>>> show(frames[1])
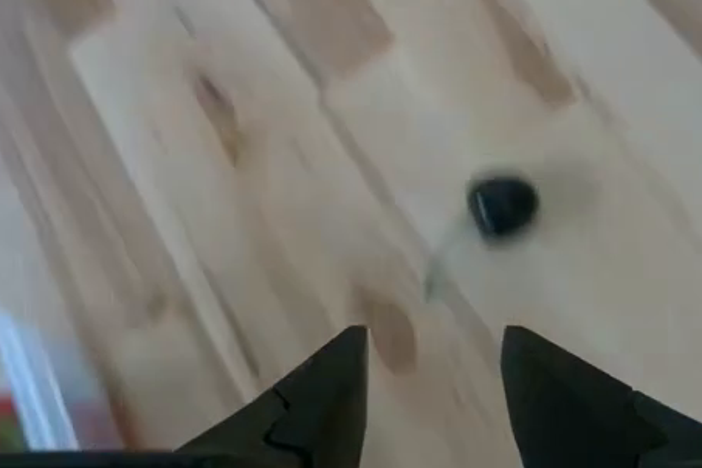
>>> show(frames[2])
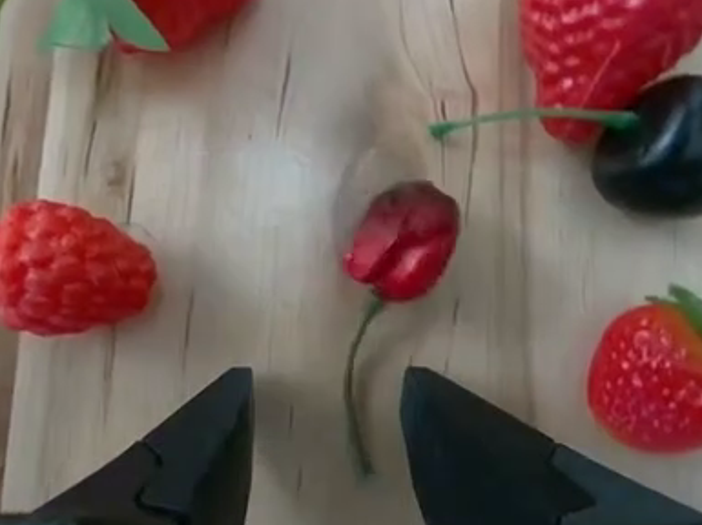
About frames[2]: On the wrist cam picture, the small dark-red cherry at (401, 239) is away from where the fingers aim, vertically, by 2.9 cm up.
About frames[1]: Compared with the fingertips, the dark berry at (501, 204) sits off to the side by 2.8 cm to the right.
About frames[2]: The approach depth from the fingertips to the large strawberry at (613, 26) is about 0.9 cm.
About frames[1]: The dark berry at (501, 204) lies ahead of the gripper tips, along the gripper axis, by 9.0 cm.
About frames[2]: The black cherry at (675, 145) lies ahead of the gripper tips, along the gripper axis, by 0.6 cm.
